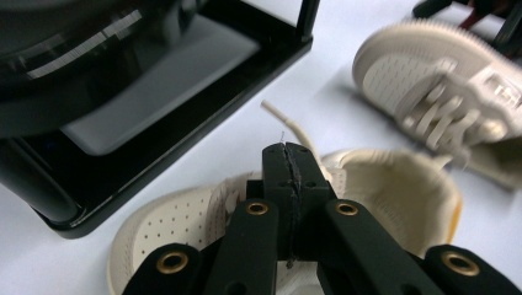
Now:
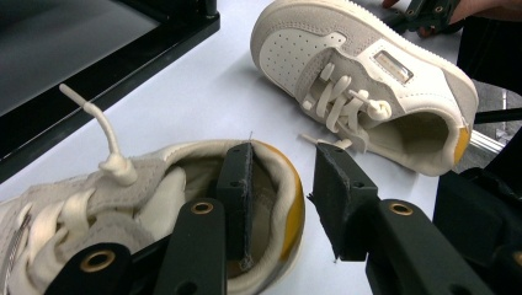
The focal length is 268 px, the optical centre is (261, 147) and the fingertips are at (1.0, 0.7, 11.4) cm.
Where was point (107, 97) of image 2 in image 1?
[232, 107]
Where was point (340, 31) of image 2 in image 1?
[450, 58]
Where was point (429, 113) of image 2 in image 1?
out of view
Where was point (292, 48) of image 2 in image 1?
[399, 72]
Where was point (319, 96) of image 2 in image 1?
[422, 115]
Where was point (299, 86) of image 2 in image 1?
[402, 105]
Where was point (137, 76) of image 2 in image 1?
[252, 90]
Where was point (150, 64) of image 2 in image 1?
[262, 80]
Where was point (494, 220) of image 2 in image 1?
out of view
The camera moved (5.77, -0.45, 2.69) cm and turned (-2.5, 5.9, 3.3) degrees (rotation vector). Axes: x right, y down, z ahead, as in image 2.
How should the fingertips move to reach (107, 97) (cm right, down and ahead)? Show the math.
In image 1: (232, 107)
Lens distortion: small
With the camera's turn undone = (232, 107) rotated by (2.5, -5.9, -3.3) degrees = (201, 97)
Parallax in x = 201 - 107 = 94 px
Pixels from centre = 201 - 261 = -60 px
Depth = (focal length * move right - pixels from centre * move ahead) / parallax = (268 * 5.77 - (-60) * 2.69) / 94 = (1546.36 - (-161.4)) / 94 = 1707.76 / 94 = 18.2 cm
Right of the camera = (x - centre x) * depth / focal length = (107 - 261) * 18.2 / 268 = -10.5 cm
Down from the camera = (y - centre y) * depth / focal length = (97 - 147) * 18.2 / 268 = -3.4 cm
Offset = (right, down, depth) - fingertips = (-10.5, -3.4, 18.2) - (1.0, 0.7, 11.4) = (-11.5, -4.1, 6.8) cm
Between the fingers? no
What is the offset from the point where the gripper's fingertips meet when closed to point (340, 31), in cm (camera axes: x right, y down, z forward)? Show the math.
In image 1: (450, 58)
Lens distortion: small
With the camera's turn undone = (450, 58) rotated by (2.5, -5.9, -3.3) degrees = (409, 41)
Parallax in x = 409 - 340 = 69 px
Pixels from centre = 409 - 261 = 148 px
Depth = (focal length * move right - pixels from centre * move ahead) / parallax = (268 * 5.77 - 148 * 2.69) / 69 = (1546.36 - 398.12) / 69 = 1148.24 / 69 = 16.6 cm
Right of the camera = (x - centre x) * depth / focal length = (340 - 261) * 16.6 / 268 = 4.9 cm
Down from the camera = (y - centre y) * depth / focal length = (31 - 147) * 16.6 / 268 = -7.2 cm
Offset = (right, down, depth) - fingertips = (4.9, -7.2, 16.6) - (1.0, 0.7, 11.4) = (3.9, -7.9, 5.2) cm
Between the fingers? no
